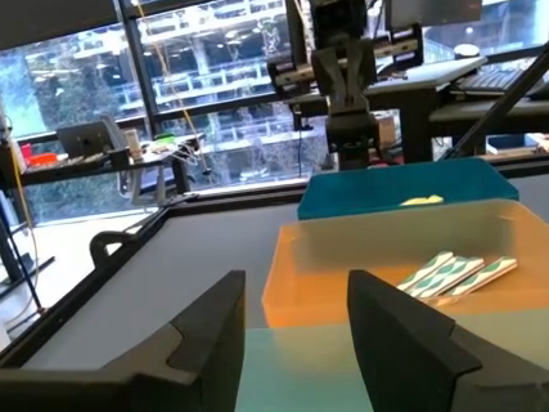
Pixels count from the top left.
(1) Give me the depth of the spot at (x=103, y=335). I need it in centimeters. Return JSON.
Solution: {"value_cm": 44.4}
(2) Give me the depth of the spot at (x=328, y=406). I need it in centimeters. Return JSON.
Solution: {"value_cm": 30.0}
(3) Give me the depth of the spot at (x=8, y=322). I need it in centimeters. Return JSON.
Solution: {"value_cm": 222.6}
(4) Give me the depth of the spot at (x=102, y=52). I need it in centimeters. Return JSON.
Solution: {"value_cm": 334.6}
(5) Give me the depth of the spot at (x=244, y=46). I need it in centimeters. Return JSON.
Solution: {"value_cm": 329.8}
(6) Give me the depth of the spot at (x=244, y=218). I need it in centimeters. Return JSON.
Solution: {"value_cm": 73.0}
